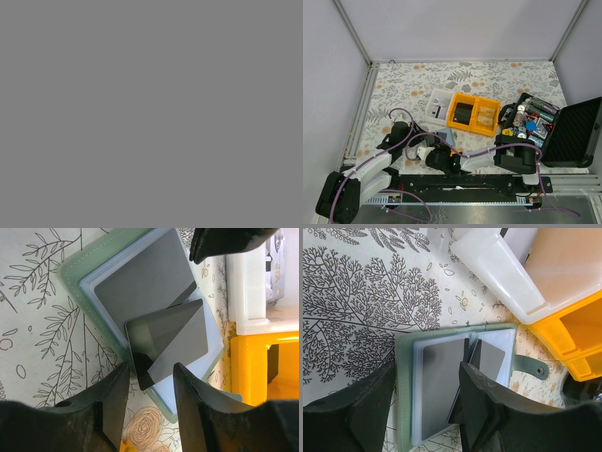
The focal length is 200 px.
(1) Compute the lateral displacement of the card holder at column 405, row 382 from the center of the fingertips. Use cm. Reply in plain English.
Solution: The sideways correction needed to align the end effector with the card holder at column 405, row 382 is 1.8 centimetres to the left.
